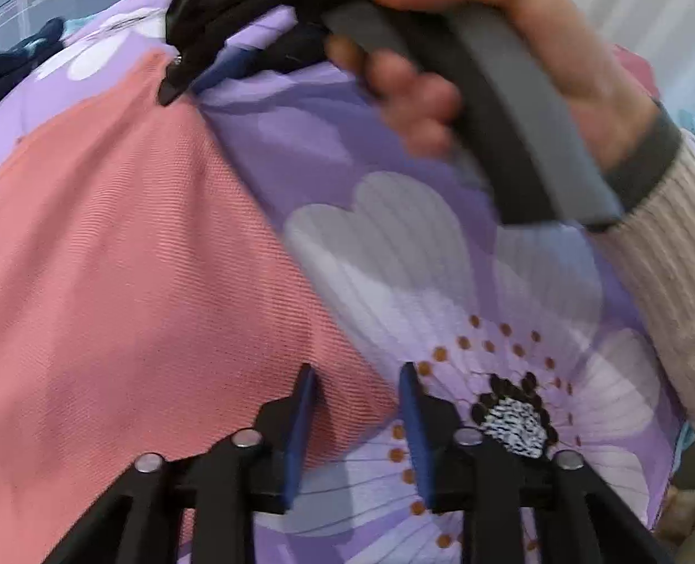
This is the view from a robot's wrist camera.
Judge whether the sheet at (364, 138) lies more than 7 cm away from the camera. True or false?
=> true
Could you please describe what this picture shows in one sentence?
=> A coral-coloured cloth lies on a purple floral fabric while a hand holds a dark grey gripping tool above it, with black gripper fingers at the bottom of the view.
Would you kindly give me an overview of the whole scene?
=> A coral-coloured piece of fabric is spread over a purple cloth printed with large pale flowers. A hand at the top right holds a grey and black tool whose tip is at the upper edge of the coral fabric. Two black gripper fingers reach in from the bottom of the view.
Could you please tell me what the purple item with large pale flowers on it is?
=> A floral-patterned cloth
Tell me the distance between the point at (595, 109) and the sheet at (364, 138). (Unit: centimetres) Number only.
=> 12.6
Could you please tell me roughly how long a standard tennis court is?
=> About 23.8 metres (78 feet)
